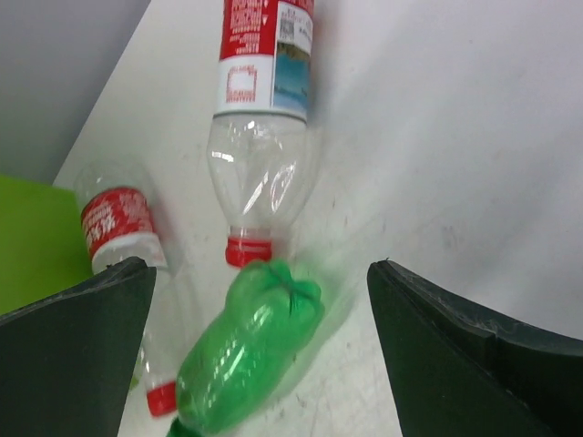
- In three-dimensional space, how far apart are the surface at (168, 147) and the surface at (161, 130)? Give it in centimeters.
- The distance is about 2.2cm.
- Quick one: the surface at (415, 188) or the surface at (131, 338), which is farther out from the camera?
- The surface at (415, 188) sits farther back.
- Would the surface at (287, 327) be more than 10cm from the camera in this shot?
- Yes
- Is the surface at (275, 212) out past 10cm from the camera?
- Yes
